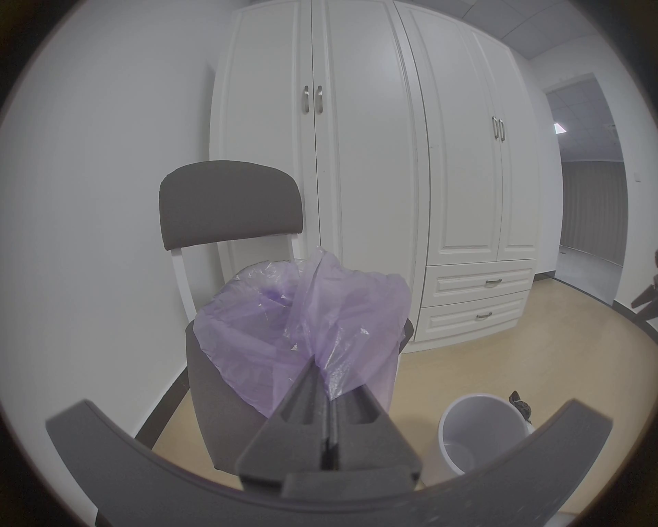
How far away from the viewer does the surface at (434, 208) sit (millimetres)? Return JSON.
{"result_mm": 572}
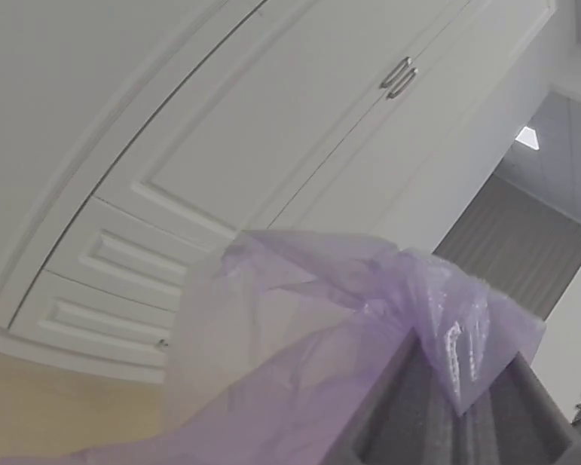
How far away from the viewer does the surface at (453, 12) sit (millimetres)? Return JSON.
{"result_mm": 849}
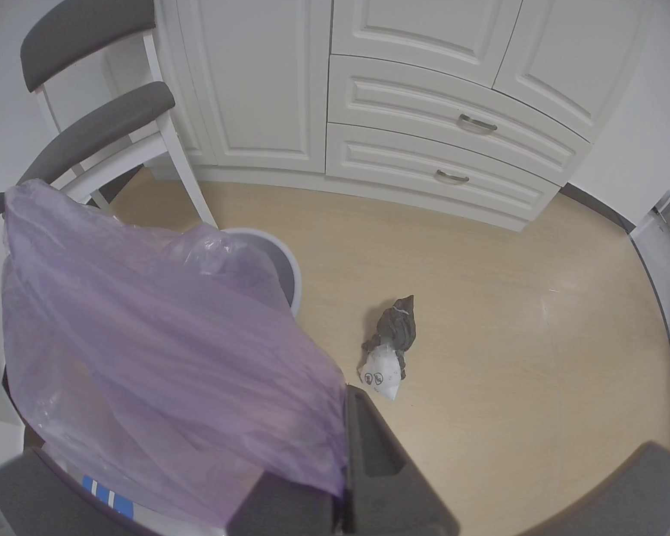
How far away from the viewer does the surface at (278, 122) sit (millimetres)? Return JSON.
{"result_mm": 571}
